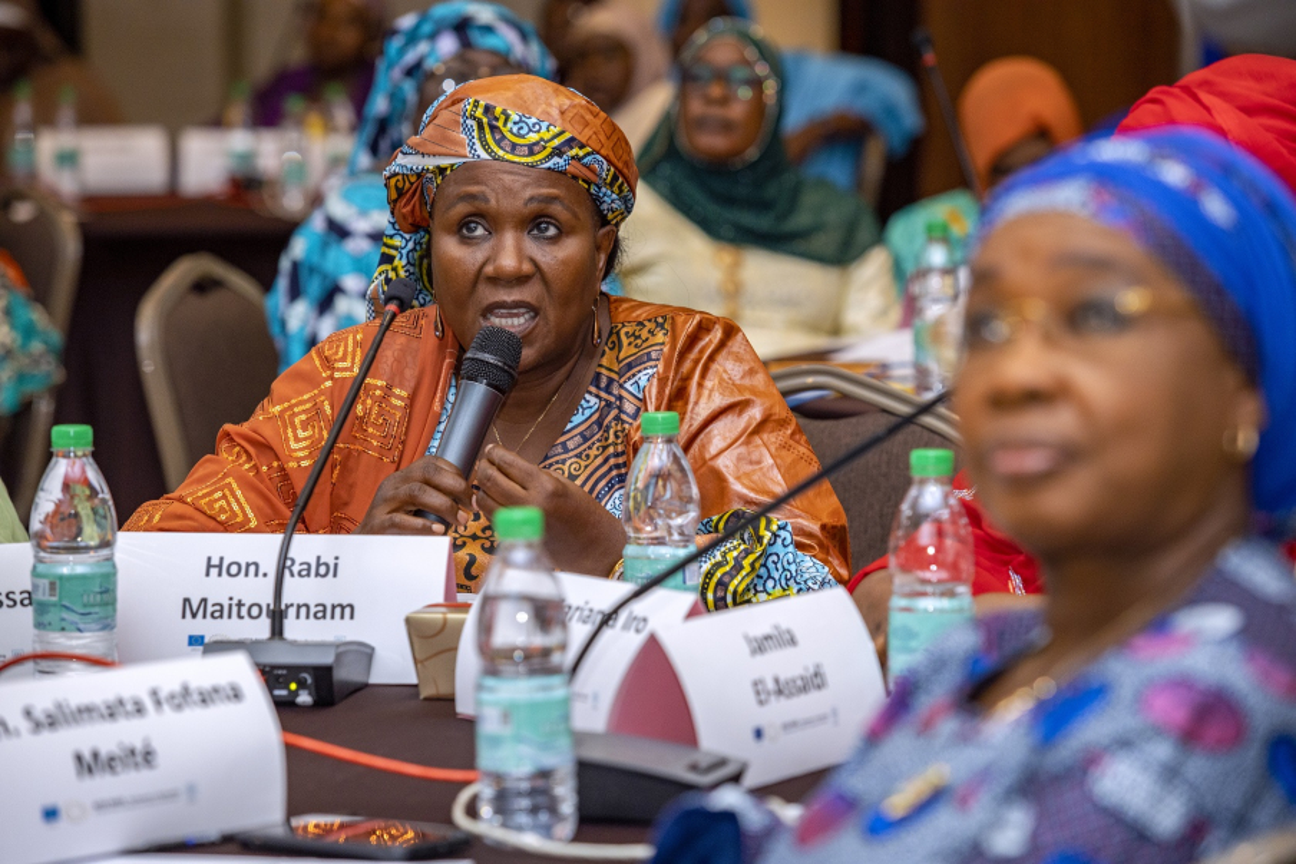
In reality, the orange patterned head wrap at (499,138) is 0.19m wide.
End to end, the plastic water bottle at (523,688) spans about 0.20m.
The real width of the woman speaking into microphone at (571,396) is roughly 0.45m.
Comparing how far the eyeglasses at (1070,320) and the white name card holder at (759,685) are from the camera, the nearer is the eyeglasses.
